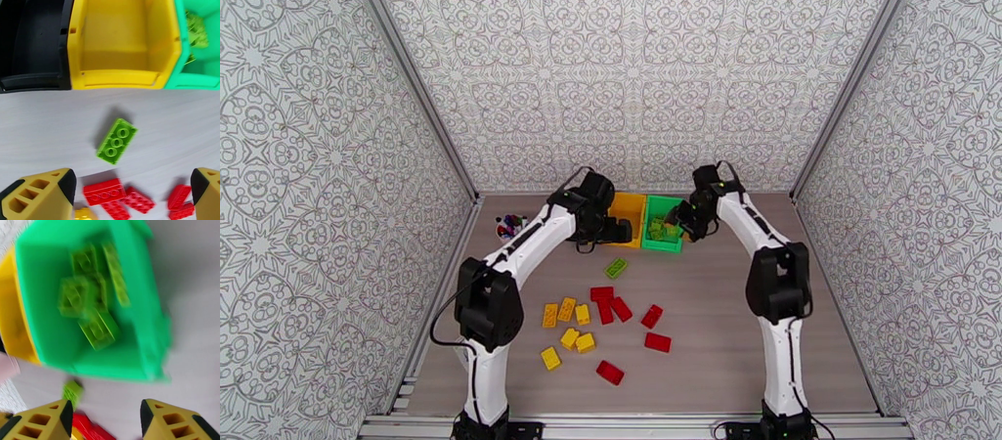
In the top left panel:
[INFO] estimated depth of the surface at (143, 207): 23 cm
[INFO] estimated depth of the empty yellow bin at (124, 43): 21 cm
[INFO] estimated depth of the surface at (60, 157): 22 cm
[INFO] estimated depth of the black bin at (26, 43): 19 cm
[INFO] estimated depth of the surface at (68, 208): 8 cm
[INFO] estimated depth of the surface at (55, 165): 22 cm
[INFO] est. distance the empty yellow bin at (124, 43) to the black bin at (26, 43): 16 cm
